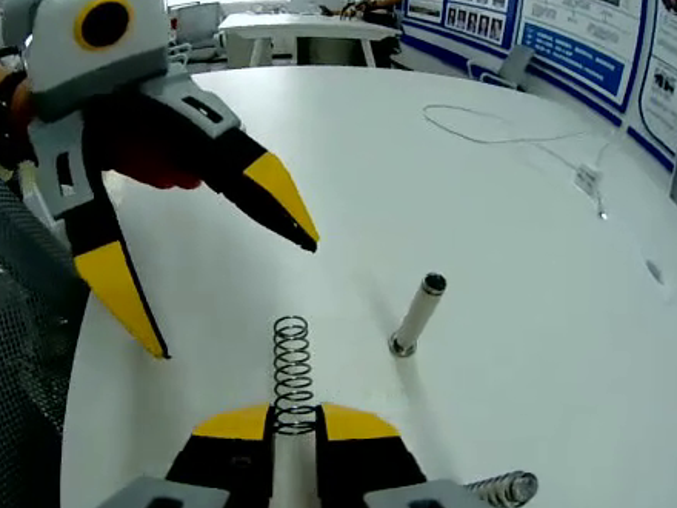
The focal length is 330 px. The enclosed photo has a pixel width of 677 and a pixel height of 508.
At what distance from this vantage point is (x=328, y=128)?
1.268 ft

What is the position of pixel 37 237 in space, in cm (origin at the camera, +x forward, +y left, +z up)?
(14.9, 20.1, 1.1)

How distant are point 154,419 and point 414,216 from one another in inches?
9.56

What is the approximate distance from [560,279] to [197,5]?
3.538m

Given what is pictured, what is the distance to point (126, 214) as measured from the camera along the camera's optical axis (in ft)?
0.784

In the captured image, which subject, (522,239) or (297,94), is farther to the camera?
(297,94)

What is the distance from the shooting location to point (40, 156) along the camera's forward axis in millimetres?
93

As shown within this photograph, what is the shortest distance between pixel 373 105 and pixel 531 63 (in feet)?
8.235

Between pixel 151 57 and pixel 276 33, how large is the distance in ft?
6.529

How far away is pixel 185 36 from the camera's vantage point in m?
2.386

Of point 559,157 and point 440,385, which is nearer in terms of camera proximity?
point 440,385

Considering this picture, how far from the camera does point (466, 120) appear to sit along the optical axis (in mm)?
485

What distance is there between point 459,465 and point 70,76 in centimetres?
26.5

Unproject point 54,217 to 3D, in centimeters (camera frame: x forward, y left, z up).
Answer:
(9.1, 11.0, 1.5)

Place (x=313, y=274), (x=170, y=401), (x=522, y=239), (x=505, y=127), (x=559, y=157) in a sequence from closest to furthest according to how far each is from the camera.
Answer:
(x=170, y=401)
(x=313, y=274)
(x=522, y=239)
(x=559, y=157)
(x=505, y=127)

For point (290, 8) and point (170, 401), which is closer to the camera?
point (170, 401)

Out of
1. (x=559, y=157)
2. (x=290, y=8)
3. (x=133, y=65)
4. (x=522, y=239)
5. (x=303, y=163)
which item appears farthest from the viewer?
(x=290, y=8)

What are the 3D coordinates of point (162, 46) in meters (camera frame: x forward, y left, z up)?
(0.122, 0.085, 0.106)

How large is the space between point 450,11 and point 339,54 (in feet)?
5.343

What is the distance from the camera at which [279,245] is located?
231 mm

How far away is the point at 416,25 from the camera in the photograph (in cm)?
332.0

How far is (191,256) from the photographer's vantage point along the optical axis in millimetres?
215

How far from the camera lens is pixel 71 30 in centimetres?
7.3
